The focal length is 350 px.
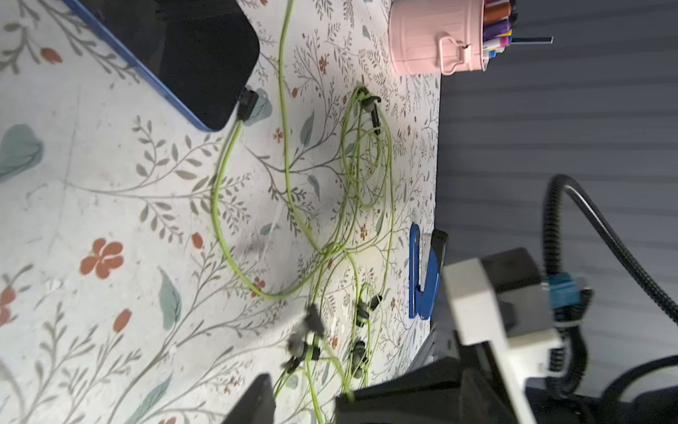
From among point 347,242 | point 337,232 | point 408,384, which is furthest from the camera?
point 347,242

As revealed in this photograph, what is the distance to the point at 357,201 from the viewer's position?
0.376 metres

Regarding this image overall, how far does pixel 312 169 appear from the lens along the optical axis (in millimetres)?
298

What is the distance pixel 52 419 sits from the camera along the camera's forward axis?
0.484 feet

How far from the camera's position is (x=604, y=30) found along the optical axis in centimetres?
61.3

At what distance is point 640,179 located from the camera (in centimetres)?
60.1

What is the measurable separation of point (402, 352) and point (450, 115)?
18.74 inches

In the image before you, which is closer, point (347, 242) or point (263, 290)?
point (263, 290)

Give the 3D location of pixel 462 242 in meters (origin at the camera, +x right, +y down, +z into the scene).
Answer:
(0.277, 0.062, 0.759)

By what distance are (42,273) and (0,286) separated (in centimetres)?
1.2

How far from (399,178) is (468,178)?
311mm

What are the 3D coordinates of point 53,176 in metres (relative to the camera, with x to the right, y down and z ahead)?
(-0.108, -0.013, 0.140)

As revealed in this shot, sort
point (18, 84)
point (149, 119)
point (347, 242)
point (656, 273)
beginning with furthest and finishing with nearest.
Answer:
point (656, 273), point (347, 242), point (149, 119), point (18, 84)

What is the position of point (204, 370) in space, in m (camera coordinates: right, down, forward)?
(-0.077, 0.085, 0.213)

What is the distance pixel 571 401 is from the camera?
0.197 meters

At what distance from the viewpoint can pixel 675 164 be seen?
1.889ft

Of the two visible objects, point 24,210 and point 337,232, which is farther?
point 337,232

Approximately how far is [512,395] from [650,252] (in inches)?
25.83

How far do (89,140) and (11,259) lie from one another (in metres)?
0.048

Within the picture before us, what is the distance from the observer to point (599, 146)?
627 mm

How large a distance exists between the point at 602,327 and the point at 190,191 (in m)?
0.777

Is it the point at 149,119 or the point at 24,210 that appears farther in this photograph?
the point at 149,119

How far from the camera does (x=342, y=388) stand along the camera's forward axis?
38.1 centimetres
